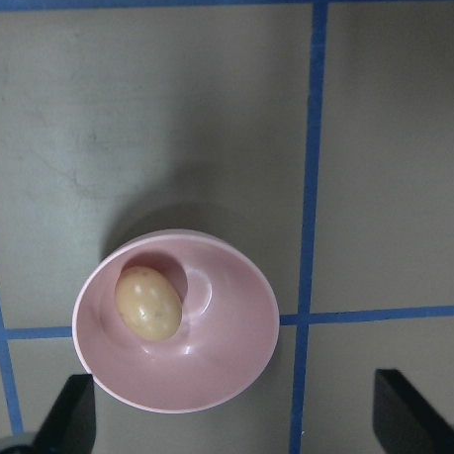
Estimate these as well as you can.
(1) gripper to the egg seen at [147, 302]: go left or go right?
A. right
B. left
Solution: B.
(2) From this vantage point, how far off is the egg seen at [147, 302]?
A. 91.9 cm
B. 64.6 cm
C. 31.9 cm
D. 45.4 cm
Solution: C.
